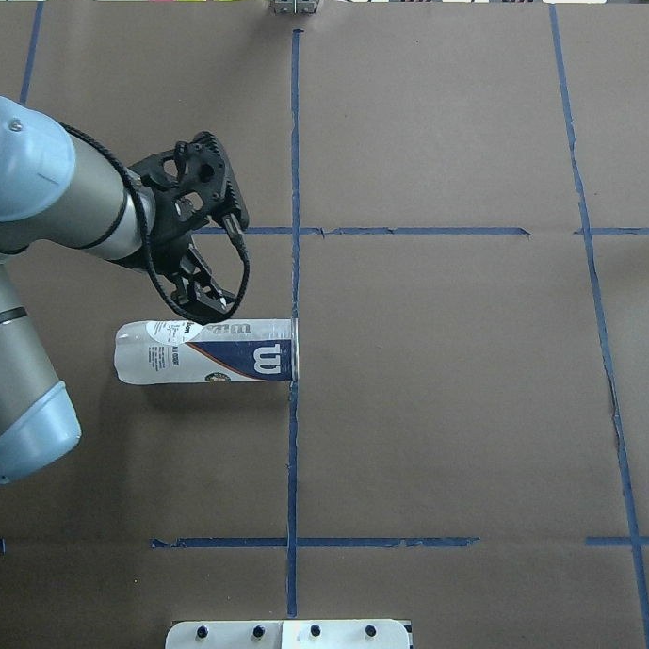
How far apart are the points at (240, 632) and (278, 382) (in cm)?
28.1
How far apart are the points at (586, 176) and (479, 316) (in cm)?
26.9
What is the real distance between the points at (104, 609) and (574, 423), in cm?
59.0
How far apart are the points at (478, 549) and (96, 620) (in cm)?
43.4
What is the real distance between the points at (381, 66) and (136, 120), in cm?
37.3
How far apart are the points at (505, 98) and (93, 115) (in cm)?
60.8
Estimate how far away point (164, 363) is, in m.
0.764
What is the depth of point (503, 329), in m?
0.853
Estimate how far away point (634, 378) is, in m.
0.826
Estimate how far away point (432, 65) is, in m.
0.997
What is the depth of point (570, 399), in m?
0.821
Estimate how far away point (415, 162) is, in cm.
93.7
